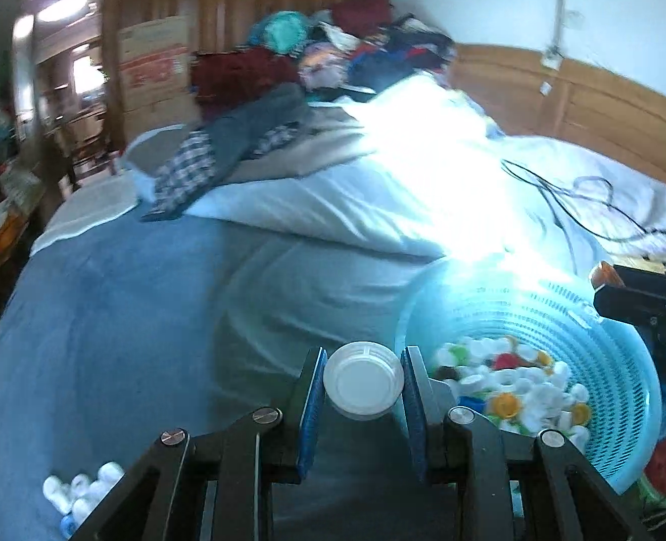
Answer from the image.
**the surface at 189,423 further than 14 cm from cam**
Yes

**Distance from camera to the surface at 139,414: does it exceed 50 cm?**
No

**How far off is the surface at 610,166 from whoever took this picture? Measure in centimeters. Digits only.**
64.3

**Which sits further from the lens, the surface at 522,418 or the surface at 314,34?**
surface at 314,34

**I need to know: is the surface at 444,35 over 50 cm from the camera?**
Yes

